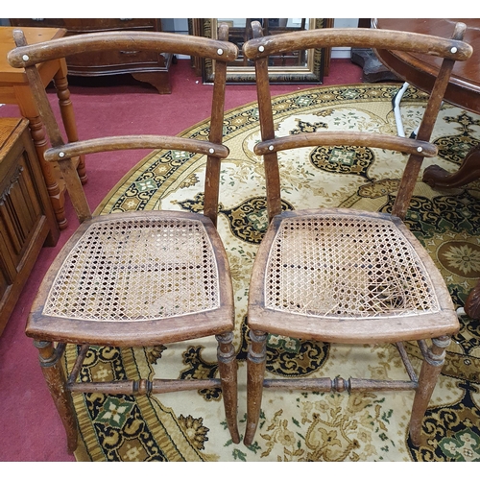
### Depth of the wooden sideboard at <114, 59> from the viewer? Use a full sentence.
The depth of the wooden sideboard at <114, 59> is 2.79 m.

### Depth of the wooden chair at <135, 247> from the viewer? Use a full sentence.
The depth of the wooden chair at <135, 247> is 1.50 m.

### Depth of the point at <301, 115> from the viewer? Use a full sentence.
The depth of the point at <301, 115> is 2.70 m.

